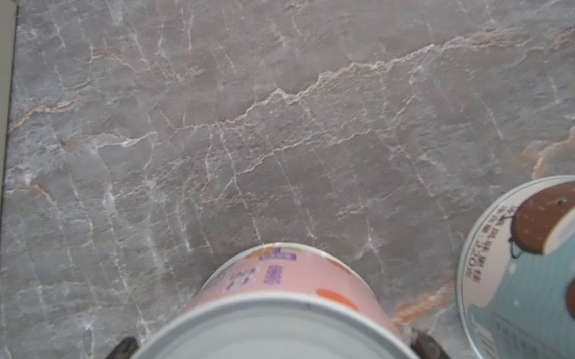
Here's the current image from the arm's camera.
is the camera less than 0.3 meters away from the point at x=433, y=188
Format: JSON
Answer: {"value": true}
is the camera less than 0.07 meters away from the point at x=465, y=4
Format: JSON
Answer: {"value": false}
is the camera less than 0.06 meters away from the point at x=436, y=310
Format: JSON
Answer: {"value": false}
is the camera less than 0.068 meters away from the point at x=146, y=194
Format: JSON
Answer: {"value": false}
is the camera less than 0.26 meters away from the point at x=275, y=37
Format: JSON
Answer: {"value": true}
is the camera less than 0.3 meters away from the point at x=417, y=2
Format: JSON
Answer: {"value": true}
